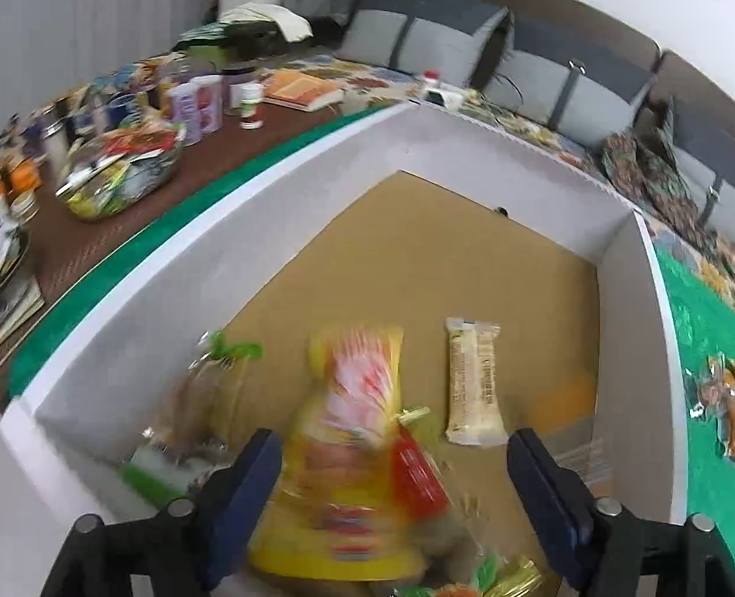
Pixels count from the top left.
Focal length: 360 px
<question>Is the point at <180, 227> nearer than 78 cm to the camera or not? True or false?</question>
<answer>true</answer>
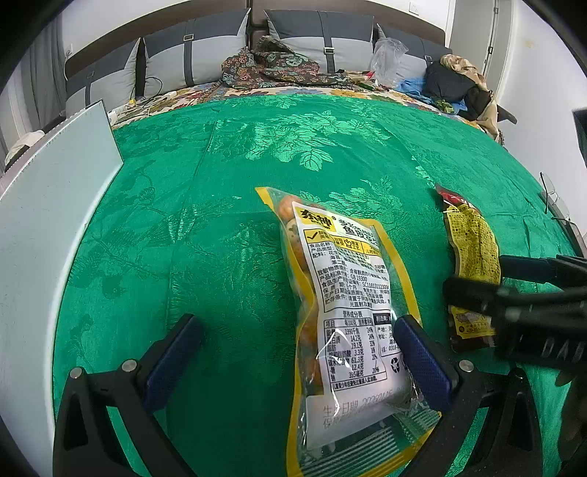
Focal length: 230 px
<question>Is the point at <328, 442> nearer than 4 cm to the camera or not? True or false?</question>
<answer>false</answer>
